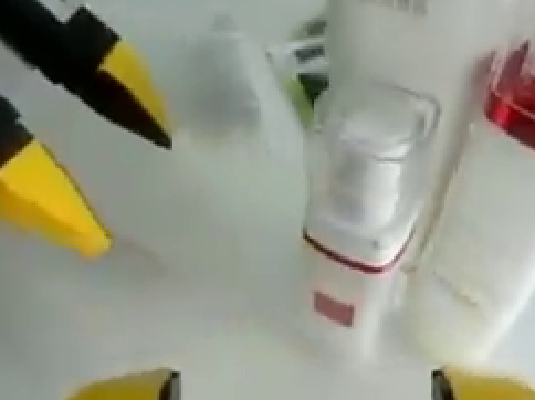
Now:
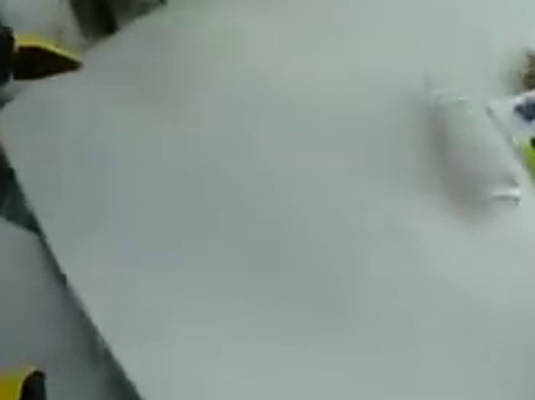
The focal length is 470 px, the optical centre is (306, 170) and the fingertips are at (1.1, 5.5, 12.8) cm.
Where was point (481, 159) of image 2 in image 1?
[229, 77]
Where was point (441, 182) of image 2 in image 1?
[198, 105]
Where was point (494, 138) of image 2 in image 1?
[253, 66]
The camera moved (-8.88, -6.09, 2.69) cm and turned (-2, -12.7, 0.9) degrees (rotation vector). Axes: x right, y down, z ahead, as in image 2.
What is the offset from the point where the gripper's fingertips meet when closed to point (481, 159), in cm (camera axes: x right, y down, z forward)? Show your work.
Match in image 1: (229, 77)
Lens distortion: small
Without the rotation = (229, 77) rotated by (2, 12.7, -0.9) degrees = (332, 61)
Disparity in x = 332 - 481 = -149 px
Pixels from centre = 332 - 306 = 26 px
Depth = (focal length * move right - pixels from centre * move ahead) / disparity = (470 * (-8.88) - 26 * 2.69) / (-149) = (-4173.6 - 69.94) / (-149) = -4243.54 / (-149) = 28.5 cm
Right of the camera: about 11.1 cm
Down from the camera: about -0.7 cm
Offset = (right, down, depth) - fingertips = (11.1, -0.7, 28.5) - (1.1, 5.5, 12.8) = (10.0, -6.2, 15.7) cm
If I closed now, would that point be between the fingertips? no
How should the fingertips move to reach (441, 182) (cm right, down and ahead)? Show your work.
Match in image 1: (198, 105)
Lens distortion: small
Without the rotation = (198, 105) rotated by (2, 12.7, -0.9) degrees = (303, 91)
Disparity in x = 303 - 441 = -138 px
Pixels from centre = 303 - 306 = -3 px
Depth = (focal length * move right - pixels from centre * move ahead) / disparity = (470 * (-8.88) - (-3) * 2.69) / (-138) = (-4173.6 - (-8.07)) / (-138) = -4165.53 / (-138) = 30.2 cm
Right of the camera: about 8.9 cm
Down from the camera: about 0.8 cm
Offset = (right, down, depth) - fingertips = (8.9, 0.8, 30.2) - (1.1, 5.5, 12.8) = (7.8, -4.7, 17.4) cm
If I closed now, would that point be between the fingertips? no
